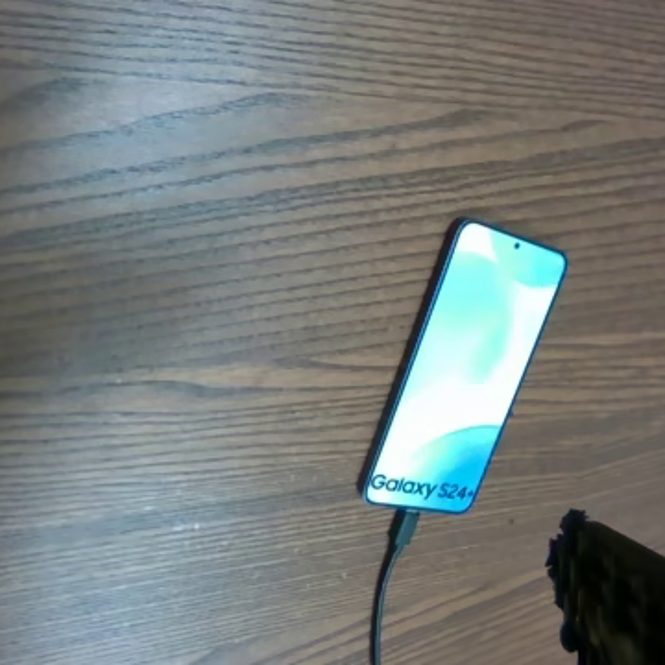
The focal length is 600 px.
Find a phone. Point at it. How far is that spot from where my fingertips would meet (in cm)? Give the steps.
Where the fingertips would meet: at (272, 546), depth ≈ 9.5 cm
Phone: at (501, 274), depth ≈ 30.8 cm
Forward = object depth - fingertip depth = 30.8 - 9.5 = 21.3 cm
Right of the fingertips ≈ 11.6 cm
Down from the fingertips ≈ -6.5 cm
Distance = sqrt(forward^2 + right^2 + down^2) = sqrt(21.3^2 + 11.6^2 + (-6.5)^2) = 25.1 cm
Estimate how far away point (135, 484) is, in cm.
28.1
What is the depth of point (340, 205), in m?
0.277
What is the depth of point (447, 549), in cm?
36.3
